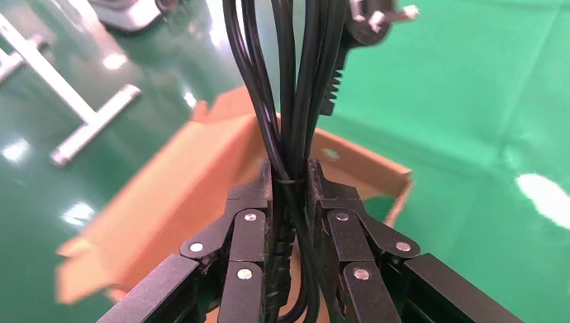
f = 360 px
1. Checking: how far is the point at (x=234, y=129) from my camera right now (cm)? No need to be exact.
42
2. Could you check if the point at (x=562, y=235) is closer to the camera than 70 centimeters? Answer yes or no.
yes
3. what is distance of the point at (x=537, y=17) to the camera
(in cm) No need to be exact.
47
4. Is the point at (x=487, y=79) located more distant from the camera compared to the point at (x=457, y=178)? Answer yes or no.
yes
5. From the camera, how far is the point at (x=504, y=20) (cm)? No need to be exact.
48
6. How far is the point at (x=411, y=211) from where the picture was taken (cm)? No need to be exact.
37
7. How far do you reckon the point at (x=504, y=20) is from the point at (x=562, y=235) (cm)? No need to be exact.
29
